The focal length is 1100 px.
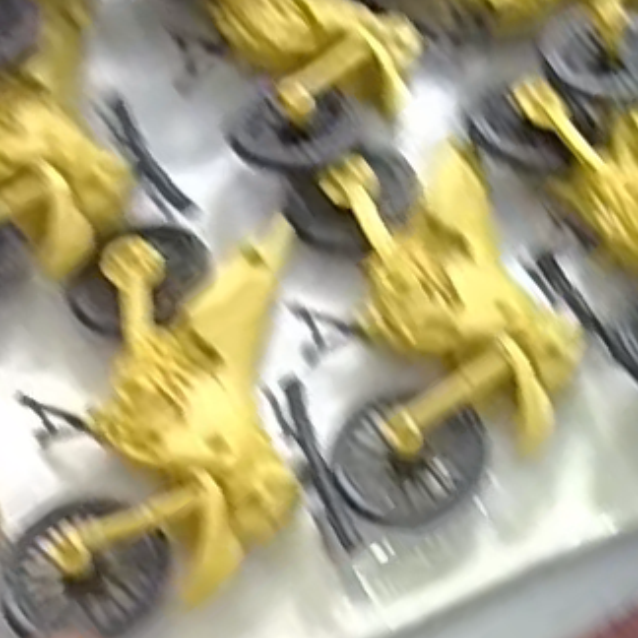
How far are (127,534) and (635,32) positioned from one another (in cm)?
19.1

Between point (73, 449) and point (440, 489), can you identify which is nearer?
point (440, 489)

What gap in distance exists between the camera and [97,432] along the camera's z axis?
27.5cm

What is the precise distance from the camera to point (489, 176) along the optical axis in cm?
30.6

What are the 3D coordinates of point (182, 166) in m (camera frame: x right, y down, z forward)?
(-0.040, -0.045, 0.338)

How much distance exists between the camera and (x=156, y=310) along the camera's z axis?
29.5 centimetres

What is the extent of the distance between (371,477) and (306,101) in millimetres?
110

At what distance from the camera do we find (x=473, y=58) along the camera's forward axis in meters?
0.33

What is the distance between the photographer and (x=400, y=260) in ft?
0.95

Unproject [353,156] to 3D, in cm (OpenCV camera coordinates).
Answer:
(1.0, -4.5, 30.8)

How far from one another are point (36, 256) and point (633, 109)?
166 mm

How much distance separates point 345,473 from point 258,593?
1.38 inches

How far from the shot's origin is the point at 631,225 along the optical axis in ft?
0.92

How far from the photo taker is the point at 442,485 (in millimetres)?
263

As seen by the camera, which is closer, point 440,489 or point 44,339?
point 440,489

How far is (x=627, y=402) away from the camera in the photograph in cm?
28.0

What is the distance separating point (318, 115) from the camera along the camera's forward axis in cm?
31.3

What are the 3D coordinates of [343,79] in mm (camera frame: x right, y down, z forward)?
(8, -68, 321)

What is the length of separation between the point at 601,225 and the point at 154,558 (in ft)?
0.46

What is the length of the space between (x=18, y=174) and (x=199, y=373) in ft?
0.26
